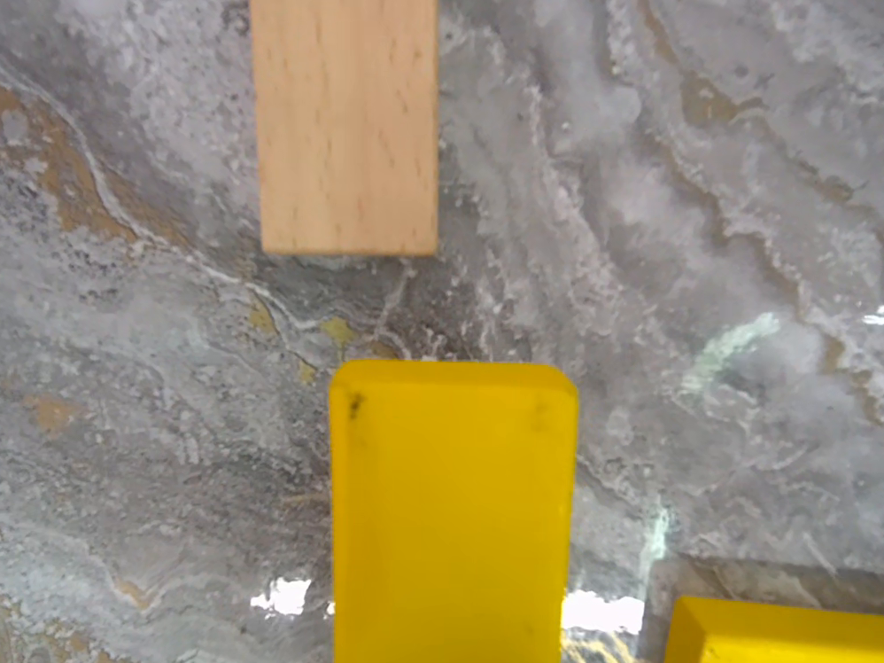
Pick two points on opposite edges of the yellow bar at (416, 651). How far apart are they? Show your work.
Physical span: about 2.8 cm
Edge pixels: (336, 651), (560, 651)
Apparent span = 560 - 336 = 224 px
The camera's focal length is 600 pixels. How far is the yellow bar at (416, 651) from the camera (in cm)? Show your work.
Distance = focal length * physical span / apparent span = 600 * 2.8 / 224 = 7.5 cm
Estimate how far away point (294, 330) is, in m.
0.116
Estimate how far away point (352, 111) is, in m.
0.094
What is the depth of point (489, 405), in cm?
7.0
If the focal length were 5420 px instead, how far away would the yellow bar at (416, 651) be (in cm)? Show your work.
Distance = focal length * physical span / apparent span = 5420 * 2.8 / 224 = 67.7 cm
